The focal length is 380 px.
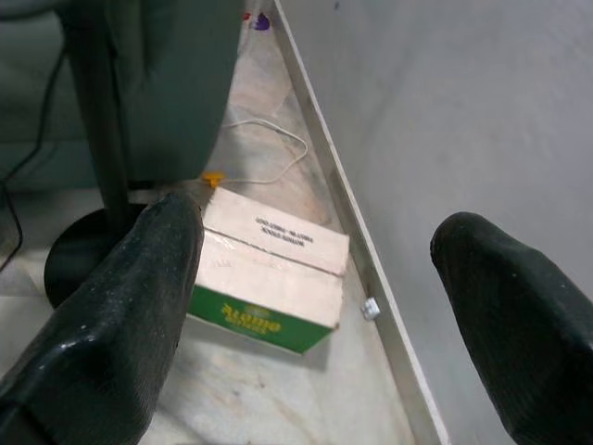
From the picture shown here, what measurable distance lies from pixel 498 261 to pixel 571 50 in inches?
19.64

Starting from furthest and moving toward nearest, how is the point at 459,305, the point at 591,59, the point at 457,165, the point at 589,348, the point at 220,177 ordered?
the point at 220,177
the point at 457,165
the point at 591,59
the point at 459,305
the point at 589,348

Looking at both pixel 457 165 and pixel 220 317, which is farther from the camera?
pixel 220 317

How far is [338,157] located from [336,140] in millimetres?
46

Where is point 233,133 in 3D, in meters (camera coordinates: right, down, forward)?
(-0.177, -0.241, 1.071)

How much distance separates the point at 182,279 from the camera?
0.08 metres

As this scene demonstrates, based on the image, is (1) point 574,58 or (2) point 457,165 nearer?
(1) point 574,58

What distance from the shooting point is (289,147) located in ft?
3.62

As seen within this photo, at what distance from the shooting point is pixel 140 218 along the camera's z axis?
0.08m

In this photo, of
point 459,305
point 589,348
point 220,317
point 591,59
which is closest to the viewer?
point 589,348

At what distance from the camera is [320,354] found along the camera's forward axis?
79.6 centimetres

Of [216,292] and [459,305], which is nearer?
[459,305]

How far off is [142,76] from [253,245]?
13.17 inches

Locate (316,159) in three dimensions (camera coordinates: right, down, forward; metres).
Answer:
(0.062, -0.172, 1.105)

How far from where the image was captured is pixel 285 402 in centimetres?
72.9

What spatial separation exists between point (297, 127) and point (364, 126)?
0.33 metres

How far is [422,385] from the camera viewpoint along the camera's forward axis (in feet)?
2.39

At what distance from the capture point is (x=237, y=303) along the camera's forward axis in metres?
0.65

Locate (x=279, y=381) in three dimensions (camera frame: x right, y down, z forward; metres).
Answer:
(-0.032, 0.324, 0.747)

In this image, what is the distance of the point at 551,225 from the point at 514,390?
48.6cm

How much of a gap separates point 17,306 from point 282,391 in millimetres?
532

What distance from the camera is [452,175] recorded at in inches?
24.33

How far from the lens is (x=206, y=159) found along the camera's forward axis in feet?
2.83
